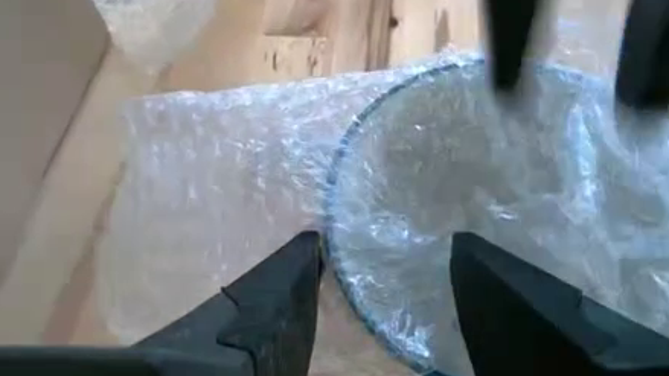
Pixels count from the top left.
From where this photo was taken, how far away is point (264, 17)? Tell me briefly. Seen from the camera, point (264, 17) lies at a depth of 0.284 m.
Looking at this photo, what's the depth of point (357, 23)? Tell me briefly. The estimated depth of point (357, 23) from the camera is 0.275 m.
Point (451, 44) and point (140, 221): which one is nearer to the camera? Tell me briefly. In the depth comparison of point (451, 44) and point (140, 221), the closer one is point (140, 221).
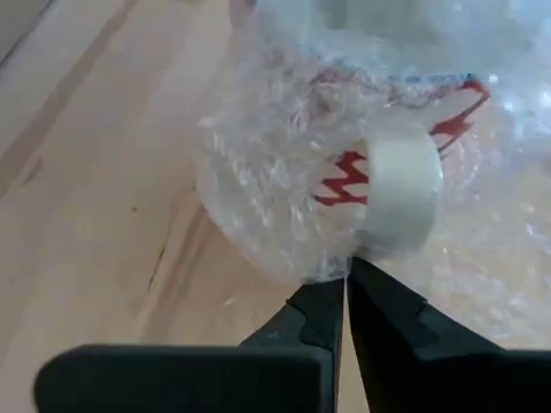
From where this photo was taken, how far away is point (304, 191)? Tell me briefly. Seen from the camera, point (304, 191) lies at a depth of 0.110 m.
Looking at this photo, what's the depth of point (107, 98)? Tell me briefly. The estimated depth of point (107, 98) from the camera is 0.212 m.
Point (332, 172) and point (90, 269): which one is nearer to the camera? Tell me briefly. In the depth comparison of point (332, 172) and point (90, 269), the closer one is point (332, 172).
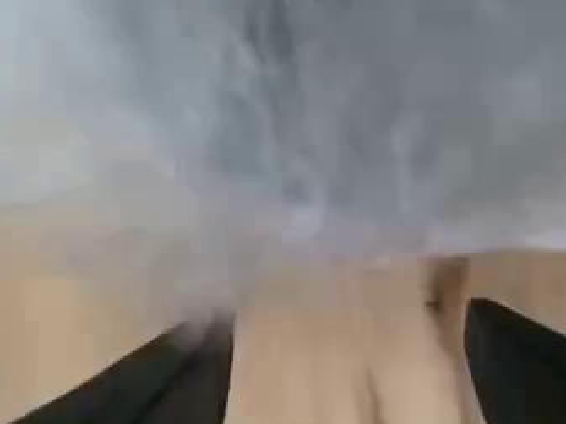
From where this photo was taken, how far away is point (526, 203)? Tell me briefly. Seen from the camera, point (526, 203) lies at a depth of 0.206 m.
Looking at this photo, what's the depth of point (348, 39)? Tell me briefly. The estimated depth of point (348, 39) from the camera is 0.201 m.
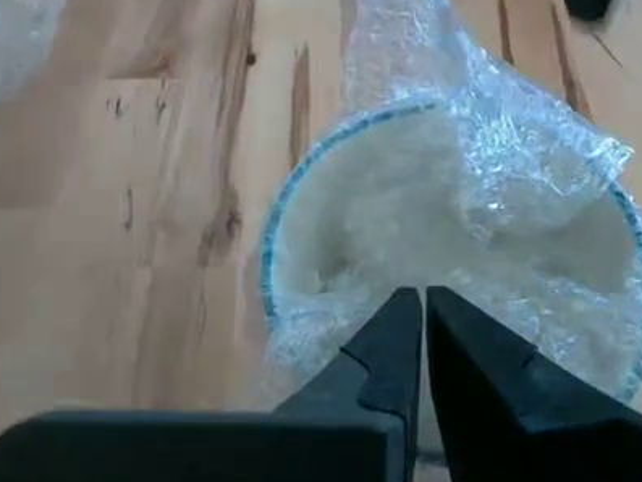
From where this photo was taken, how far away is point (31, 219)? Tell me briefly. Seen from the camera, point (31, 219) lies at a depth of 0.241 m.
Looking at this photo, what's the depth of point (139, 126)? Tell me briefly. The estimated depth of point (139, 126) from the camera is 0.265 m.
